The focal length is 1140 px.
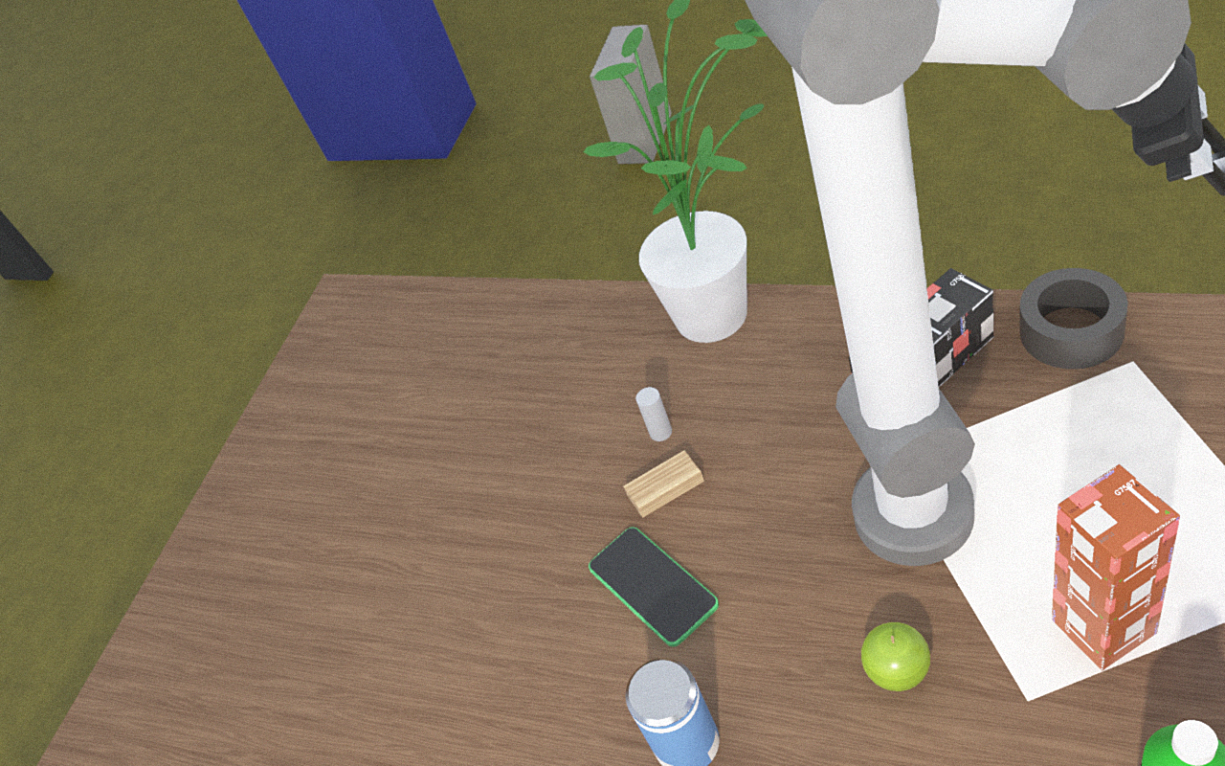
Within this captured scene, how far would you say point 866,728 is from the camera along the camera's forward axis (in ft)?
3.586

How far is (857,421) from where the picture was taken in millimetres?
1096

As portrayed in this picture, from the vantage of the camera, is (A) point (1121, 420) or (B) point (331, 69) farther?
(B) point (331, 69)

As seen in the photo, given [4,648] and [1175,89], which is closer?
[1175,89]

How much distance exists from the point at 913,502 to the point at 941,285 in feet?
0.981

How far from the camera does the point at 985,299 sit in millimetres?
1292

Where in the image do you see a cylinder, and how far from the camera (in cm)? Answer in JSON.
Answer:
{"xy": [654, 414], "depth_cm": 134.4}

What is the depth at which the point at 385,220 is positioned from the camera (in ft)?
9.707

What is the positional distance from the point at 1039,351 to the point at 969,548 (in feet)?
0.868

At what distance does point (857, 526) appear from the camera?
1.204 meters

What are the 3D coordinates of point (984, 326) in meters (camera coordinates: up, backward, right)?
(0.065, -1.324, 0.431)

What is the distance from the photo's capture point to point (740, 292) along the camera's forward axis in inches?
55.80

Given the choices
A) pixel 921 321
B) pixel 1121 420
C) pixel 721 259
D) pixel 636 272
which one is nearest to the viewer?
pixel 921 321

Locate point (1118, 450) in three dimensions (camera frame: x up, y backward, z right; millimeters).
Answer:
(-72, -1213, 538)

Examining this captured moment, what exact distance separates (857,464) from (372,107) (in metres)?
2.091

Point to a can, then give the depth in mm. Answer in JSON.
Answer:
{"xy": [672, 713], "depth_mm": 1022}

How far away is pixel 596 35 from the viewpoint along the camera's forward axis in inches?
128.46

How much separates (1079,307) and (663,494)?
1.767 ft

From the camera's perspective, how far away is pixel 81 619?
235.1cm
